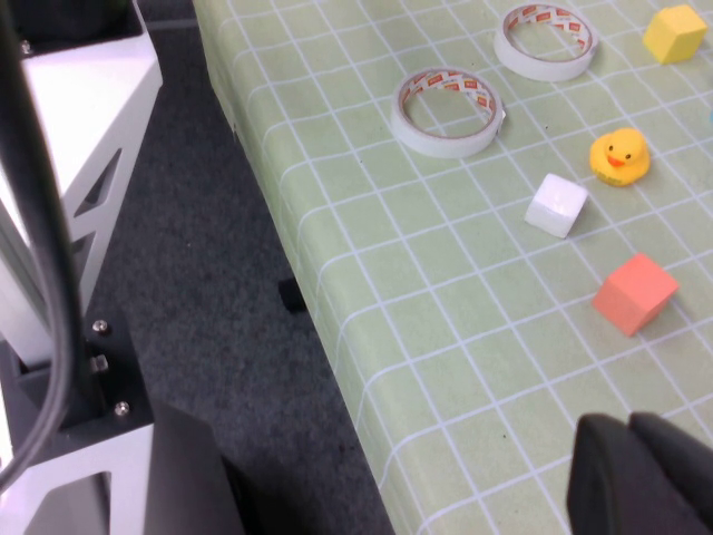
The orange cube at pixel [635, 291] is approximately 51 millimetres in width.
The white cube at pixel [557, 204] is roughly 34 millimetres across.
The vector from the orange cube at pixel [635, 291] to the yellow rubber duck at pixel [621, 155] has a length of 128 millimetres.
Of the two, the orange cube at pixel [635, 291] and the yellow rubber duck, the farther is the yellow rubber duck.
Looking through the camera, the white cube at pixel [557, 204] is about 507 millimetres away.
